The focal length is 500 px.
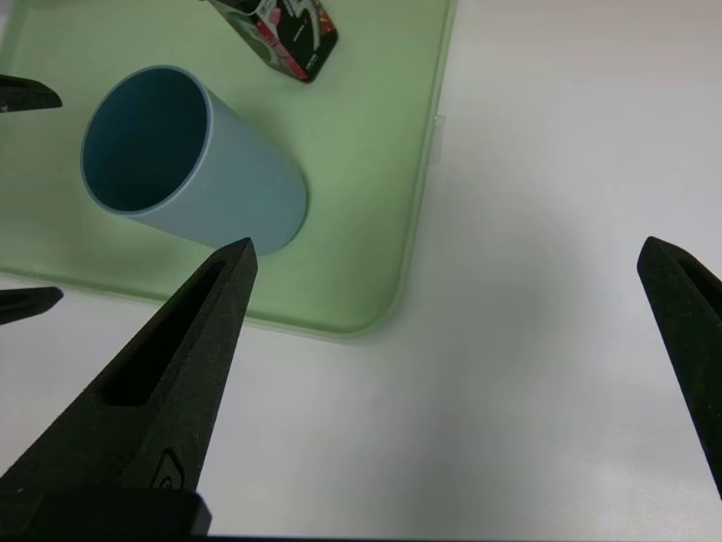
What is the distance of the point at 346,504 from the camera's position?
27.2 cm

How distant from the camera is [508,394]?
0.25m

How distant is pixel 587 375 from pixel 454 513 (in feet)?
0.32

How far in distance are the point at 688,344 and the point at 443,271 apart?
0.19 meters

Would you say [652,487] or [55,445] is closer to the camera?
[55,445]

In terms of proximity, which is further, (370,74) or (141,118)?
(370,74)

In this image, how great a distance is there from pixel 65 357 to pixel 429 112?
29.9cm

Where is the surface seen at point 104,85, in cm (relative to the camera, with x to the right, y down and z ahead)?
(-19.7, -14.3, 40.0)

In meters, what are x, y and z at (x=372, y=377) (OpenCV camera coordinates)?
(0.007, 0.060, 0.281)

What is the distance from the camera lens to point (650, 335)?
0.23m

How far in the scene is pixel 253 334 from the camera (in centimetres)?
31.3

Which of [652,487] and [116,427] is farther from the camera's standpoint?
[652,487]

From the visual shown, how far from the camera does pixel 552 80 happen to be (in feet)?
0.91

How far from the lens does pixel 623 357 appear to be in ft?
0.78

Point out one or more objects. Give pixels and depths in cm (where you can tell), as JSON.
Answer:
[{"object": "tray", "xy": [367, 188], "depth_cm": 30.3}, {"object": "cup", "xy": [191, 164]}]

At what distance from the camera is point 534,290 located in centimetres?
25.8

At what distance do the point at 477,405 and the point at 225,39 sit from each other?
30.4 centimetres

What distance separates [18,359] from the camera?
379 mm
